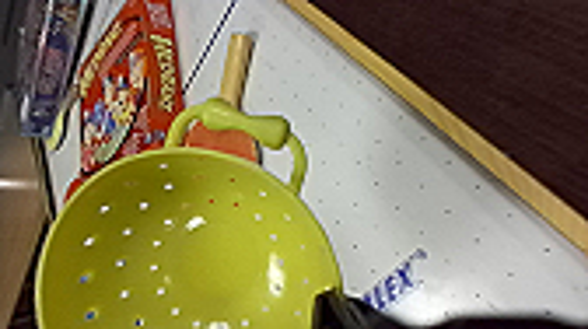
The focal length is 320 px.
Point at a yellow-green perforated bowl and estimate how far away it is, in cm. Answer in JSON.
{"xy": [187, 246], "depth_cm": 16.4}
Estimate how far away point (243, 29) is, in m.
0.390
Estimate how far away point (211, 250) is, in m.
0.165
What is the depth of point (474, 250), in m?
0.213
